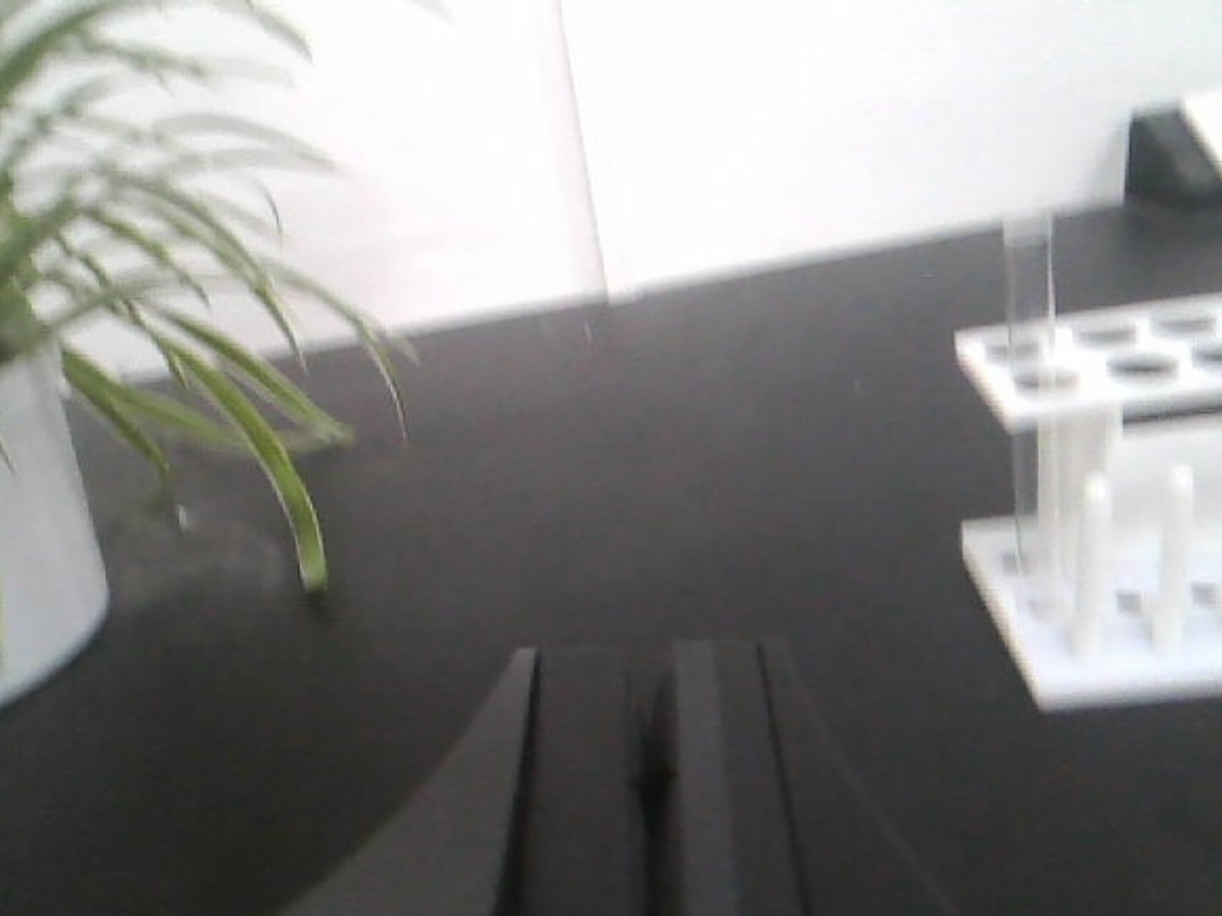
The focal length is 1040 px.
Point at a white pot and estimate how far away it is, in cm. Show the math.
Pixel: (45, 549)
Opposite edges: (49, 347), (49, 674)
Size in pixels = 674 − 347 = 327 px
True size ≈ 14.1 cm
Depth = focal length × true size / size in pixels = 1040 × 14.1 / 327 = 44.8 cm
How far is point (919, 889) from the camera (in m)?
0.08
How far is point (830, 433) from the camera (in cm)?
56.2
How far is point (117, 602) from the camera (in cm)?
50.3
